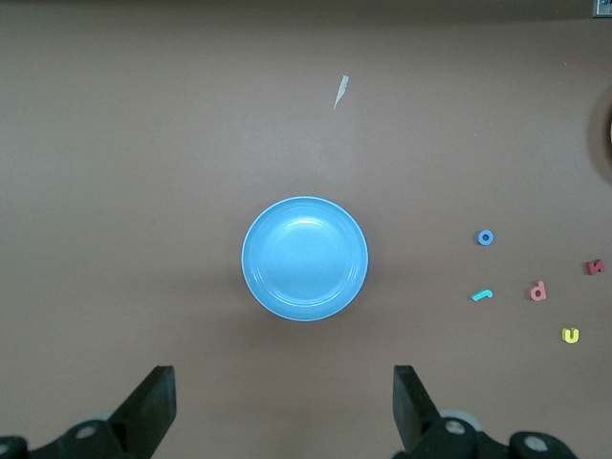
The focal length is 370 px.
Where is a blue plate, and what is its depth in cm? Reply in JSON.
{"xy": [304, 249], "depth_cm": 59.8}
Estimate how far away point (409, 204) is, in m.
0.601
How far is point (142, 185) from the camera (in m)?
0.586
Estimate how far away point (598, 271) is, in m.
0.615
